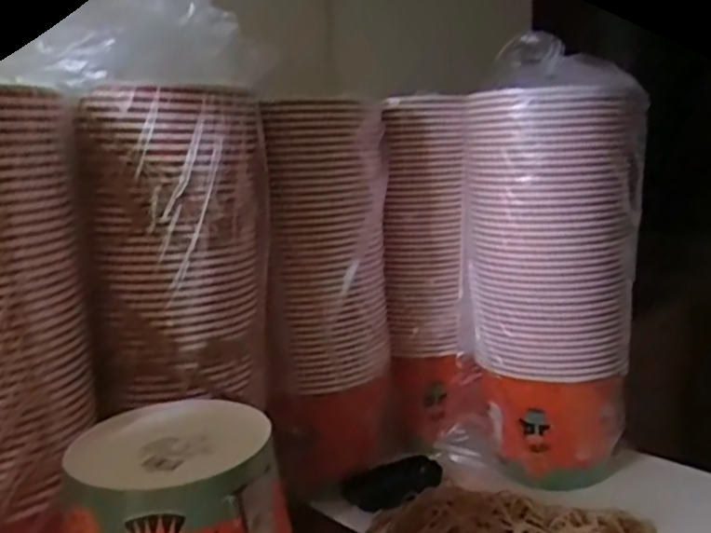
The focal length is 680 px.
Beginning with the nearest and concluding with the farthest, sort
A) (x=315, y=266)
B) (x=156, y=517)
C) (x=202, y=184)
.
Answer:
(x=156, y=517) < (x=202, y=184) < (x=315, y=266)

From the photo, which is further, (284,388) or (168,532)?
(284,388)

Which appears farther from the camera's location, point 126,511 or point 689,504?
point 689,504

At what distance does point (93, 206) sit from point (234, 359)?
0.588ft

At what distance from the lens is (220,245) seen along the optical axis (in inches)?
23.18

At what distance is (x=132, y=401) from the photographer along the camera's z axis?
0.596 m

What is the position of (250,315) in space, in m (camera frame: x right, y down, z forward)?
(-0.097, 0.045, 0.635)

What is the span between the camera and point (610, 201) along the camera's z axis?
720mm

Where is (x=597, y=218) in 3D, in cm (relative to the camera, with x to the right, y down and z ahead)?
(25.7, -5.1, 72.5)

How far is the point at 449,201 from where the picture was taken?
78.9 cm

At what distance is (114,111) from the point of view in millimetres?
547

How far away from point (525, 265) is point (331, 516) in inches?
13.45

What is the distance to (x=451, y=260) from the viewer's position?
0.793 m

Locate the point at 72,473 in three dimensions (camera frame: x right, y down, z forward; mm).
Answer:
(-170, 124, 410)

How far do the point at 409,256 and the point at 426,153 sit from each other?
123mm

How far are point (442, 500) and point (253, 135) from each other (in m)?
0.385

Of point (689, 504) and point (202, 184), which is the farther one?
point (689, 504)

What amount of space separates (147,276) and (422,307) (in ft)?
1.140

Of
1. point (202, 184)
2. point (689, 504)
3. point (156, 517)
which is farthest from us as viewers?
point (689, 504)

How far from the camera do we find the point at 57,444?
0.521 m

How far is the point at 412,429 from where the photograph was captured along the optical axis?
797mm

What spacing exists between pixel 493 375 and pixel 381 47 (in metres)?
0.441

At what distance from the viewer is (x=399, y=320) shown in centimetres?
81.2
